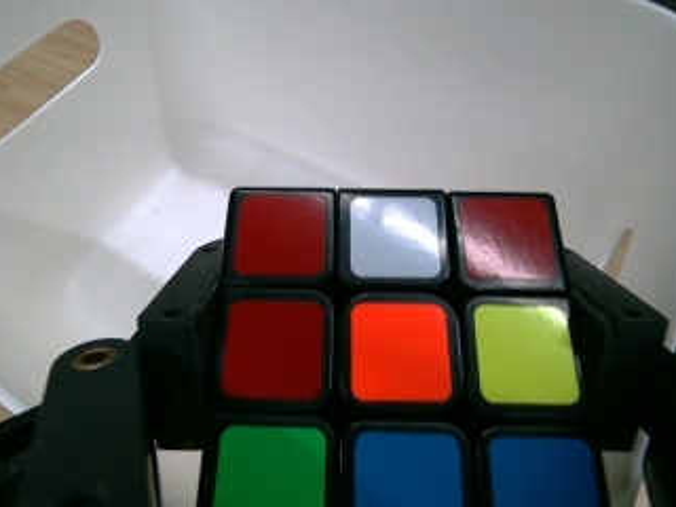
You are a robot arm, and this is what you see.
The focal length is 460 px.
[request] How far from the camera would you say the scrambled colour cube at pixel (398, 349) is?
[reply] 0.074 meters.
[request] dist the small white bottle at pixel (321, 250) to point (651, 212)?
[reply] Not in the image.
[request] please estimate depth for point (522, 434)
[reply] 0.069 meters.
